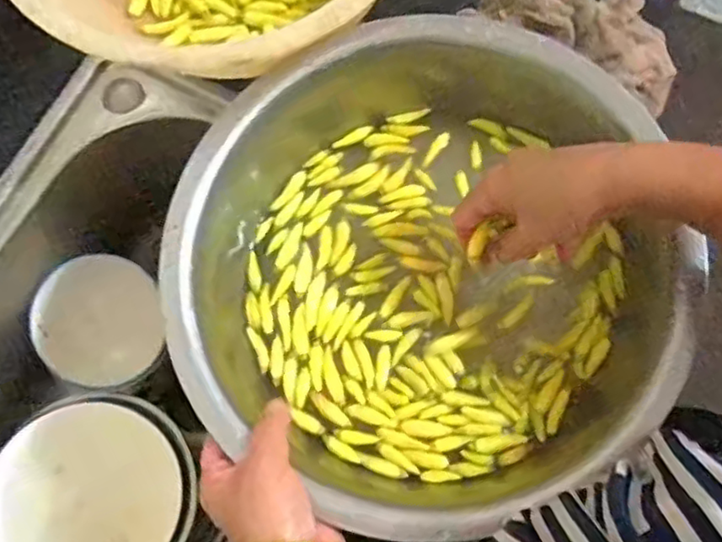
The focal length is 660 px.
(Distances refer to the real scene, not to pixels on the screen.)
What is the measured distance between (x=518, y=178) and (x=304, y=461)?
0.756 ft

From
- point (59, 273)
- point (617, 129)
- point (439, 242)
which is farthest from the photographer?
point (59, 273)

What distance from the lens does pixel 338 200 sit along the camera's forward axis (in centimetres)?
52.0

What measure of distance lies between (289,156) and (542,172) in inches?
8.83

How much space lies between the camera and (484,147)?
513 mm

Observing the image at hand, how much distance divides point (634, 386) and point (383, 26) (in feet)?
1.036

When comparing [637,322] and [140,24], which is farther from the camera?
[140,24]

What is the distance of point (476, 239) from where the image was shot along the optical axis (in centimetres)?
42.1

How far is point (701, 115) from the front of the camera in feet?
4.241

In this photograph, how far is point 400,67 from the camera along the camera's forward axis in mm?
554

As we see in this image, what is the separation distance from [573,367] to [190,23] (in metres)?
0.390

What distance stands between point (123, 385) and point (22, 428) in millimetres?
96

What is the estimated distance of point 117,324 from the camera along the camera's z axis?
0.673m

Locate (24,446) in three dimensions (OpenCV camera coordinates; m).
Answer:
(-0.303, 0.162, 0.646)

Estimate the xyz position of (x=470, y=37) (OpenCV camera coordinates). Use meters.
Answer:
(0.080, -0.164, 0.467)

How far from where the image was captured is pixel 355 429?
46.0cm

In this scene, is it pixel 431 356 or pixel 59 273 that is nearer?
pixel 431 356

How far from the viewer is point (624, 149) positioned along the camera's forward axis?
0.344 metres

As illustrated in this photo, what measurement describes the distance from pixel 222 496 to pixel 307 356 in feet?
0.408

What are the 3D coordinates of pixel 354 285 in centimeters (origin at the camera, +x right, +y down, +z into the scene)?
(-0.2, 1.1, 49.8)

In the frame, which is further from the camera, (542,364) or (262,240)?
(262,240)

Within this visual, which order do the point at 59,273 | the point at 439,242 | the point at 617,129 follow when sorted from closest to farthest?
1. the point at 617,129
2. the point at 439,242
3. the point at 59,273

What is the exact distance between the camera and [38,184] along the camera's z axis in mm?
594
